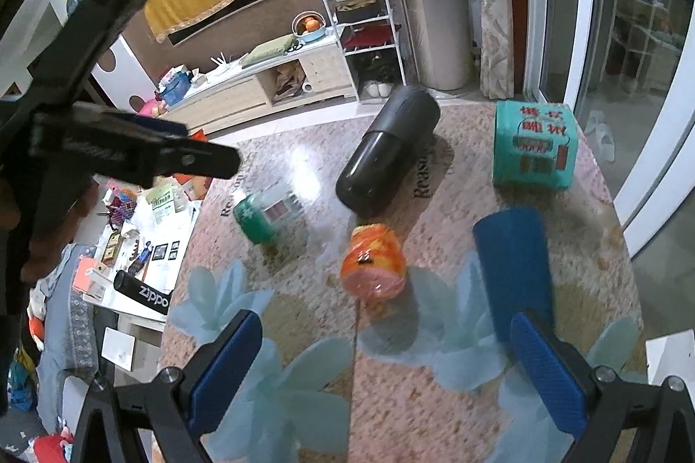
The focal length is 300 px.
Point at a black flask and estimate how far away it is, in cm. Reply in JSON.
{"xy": [388, 153], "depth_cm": 33.3}
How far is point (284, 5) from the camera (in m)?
1.411
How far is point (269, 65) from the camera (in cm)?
151.4
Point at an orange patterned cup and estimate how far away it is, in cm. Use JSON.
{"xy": [376, 260], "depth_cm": 26.5}
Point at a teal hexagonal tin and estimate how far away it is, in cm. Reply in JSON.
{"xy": [533, 144], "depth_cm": 26.8}
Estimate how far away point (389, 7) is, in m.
1.191
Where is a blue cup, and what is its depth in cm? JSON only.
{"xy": [514, 265], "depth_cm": 23.7}
